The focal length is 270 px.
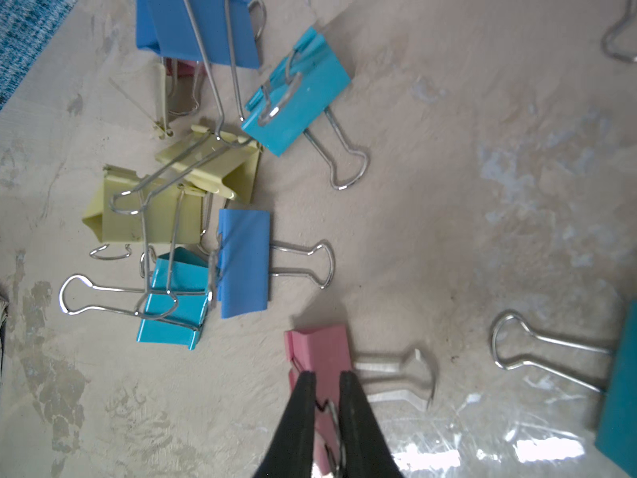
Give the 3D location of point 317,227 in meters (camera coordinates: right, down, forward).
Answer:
(0.000, -0.006, 0.142)

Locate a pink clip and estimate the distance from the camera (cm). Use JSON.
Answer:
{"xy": [322, 351], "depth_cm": 12.7}

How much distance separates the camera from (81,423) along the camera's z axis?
241mm

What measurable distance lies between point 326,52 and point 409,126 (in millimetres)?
47

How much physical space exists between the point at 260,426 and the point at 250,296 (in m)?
0.077

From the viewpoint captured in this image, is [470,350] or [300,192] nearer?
[470,350]

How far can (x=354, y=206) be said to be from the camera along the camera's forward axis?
133 millimetres

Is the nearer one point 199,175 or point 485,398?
point 485,398

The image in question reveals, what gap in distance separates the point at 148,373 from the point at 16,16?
0.319m

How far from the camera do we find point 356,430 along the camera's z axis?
0.068 metres

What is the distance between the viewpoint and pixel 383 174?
0.414 ft

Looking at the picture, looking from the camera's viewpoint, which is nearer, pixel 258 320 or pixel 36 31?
pixel 258 320

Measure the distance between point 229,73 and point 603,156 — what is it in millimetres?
184

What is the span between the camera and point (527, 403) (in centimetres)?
10.5

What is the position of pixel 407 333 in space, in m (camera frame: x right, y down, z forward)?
(0.041, 0.041, 0.124)

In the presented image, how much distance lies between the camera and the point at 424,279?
0.393 ft

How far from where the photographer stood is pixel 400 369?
125 millimetres

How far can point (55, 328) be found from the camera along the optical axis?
254 millimetres
